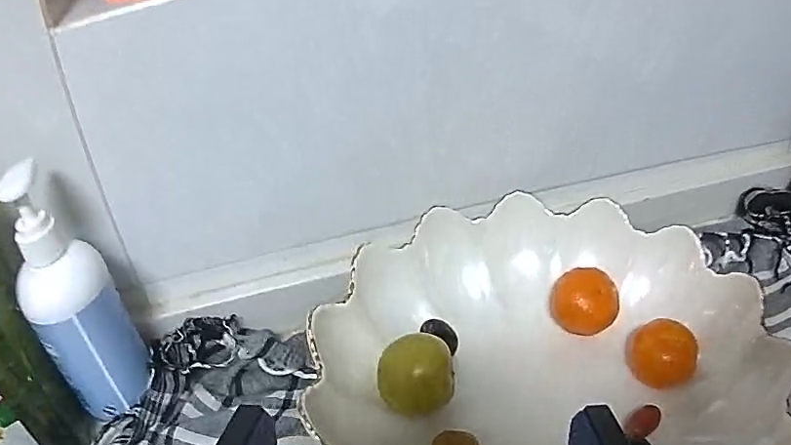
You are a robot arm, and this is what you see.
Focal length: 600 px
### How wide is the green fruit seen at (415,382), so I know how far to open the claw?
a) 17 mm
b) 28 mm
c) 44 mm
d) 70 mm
c

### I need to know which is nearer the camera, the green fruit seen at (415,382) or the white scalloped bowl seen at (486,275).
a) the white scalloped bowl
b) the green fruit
b

